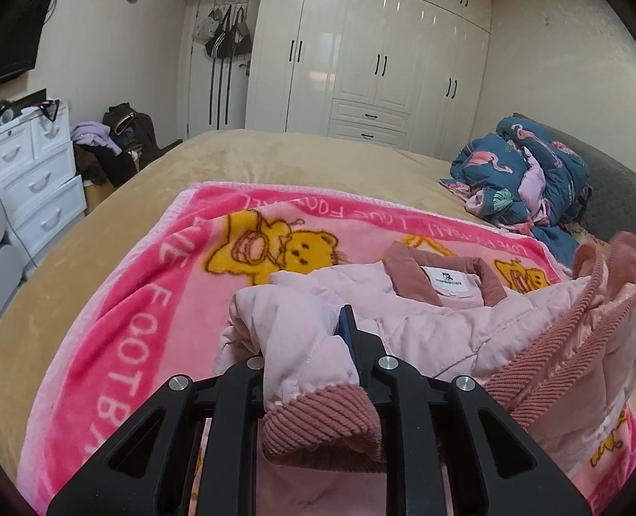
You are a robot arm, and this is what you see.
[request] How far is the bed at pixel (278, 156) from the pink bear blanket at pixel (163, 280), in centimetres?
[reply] 73.4 cm.
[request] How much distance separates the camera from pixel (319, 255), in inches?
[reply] 16.5 in.
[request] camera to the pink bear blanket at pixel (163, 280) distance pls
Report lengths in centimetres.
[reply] 30.8 cm.
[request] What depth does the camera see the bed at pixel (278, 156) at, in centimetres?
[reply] 90.8 cm.
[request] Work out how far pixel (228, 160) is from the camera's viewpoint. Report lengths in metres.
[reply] 0.793 m.
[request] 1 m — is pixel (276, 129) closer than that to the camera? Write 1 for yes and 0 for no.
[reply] 0
